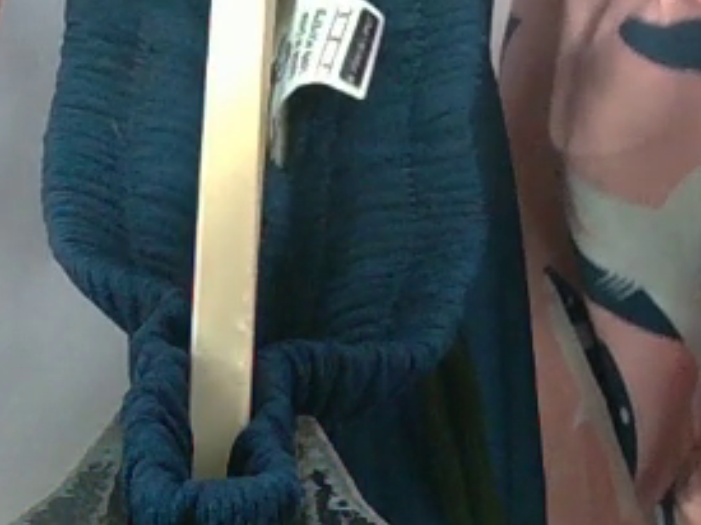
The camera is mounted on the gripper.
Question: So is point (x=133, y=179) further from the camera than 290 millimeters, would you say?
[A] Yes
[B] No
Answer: B

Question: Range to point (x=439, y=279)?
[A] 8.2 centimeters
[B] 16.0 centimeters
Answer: B

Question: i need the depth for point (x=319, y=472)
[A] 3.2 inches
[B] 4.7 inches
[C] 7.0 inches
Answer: B

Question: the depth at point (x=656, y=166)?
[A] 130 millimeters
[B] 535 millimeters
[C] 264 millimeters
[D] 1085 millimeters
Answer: C

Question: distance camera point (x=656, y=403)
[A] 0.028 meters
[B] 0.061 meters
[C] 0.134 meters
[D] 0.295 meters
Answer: D

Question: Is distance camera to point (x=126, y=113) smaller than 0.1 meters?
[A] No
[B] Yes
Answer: A

